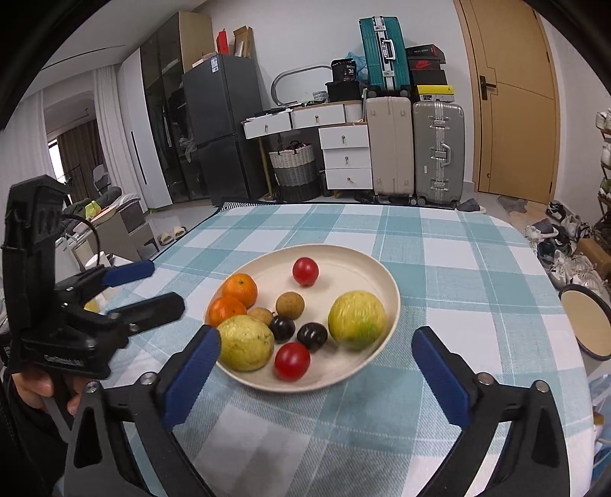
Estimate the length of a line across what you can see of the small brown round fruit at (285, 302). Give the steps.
True size: about 2.9 cm
Endpoints: (276, 299), (303, 309)
Size in the image = sqrt((303 - 276)^2 + (309 - 299)^2) = 29 px
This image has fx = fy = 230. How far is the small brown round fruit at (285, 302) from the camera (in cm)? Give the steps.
Depth = focal length * true size / size in the image = 230 * 2.9 / 29 = 23.0 cm
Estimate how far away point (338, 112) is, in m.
1.436
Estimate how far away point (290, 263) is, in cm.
31.6
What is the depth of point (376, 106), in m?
1.307
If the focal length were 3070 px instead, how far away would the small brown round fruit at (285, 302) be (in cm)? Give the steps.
Depth = focal length * true size / size in the image = 3070 * 2.9 / 29 = 307.0 cm
